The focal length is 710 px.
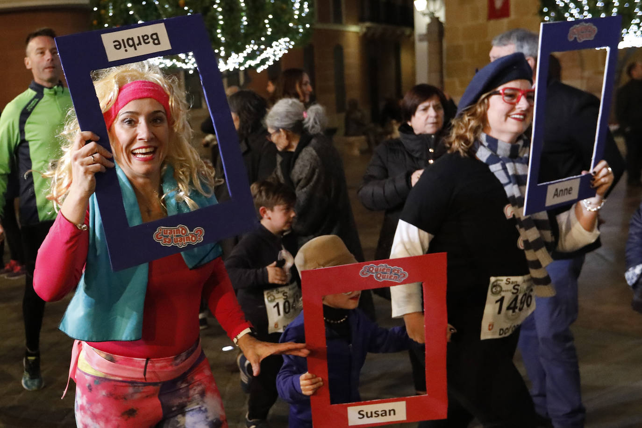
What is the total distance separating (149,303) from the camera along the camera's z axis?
1.95 meters

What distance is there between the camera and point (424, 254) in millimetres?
2027

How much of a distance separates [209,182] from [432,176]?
2.74 ft

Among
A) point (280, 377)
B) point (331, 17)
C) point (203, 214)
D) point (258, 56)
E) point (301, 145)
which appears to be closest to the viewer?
point (203, 214)

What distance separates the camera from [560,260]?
333 cm

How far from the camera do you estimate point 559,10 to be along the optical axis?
9.22 metres

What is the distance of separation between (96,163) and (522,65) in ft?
5.06

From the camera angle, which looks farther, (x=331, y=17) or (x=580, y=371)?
(x=331, y=17)

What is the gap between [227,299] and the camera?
218 centimetres

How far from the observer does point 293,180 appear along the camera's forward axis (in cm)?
414

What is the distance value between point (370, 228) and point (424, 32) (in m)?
15.9

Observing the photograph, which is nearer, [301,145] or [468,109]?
[468,109]

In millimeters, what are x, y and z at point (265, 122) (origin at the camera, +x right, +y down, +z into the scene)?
(-357, -592, 4590)

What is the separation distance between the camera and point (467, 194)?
8.09ft

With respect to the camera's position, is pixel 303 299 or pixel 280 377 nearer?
pixel 303 299

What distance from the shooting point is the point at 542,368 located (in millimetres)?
3639

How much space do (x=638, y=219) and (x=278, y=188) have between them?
1657 mm

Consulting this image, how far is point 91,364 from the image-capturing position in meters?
1.96

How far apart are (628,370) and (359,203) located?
6.76 metres

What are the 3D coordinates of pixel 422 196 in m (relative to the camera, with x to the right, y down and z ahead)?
(0.36, -0.06, 2.49)

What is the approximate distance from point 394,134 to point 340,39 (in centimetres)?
1250

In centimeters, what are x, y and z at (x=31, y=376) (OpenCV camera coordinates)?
(-178, 99, 436)

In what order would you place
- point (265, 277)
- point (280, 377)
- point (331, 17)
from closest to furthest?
point (280, 377)
point (265, 277)
point (331, 17)
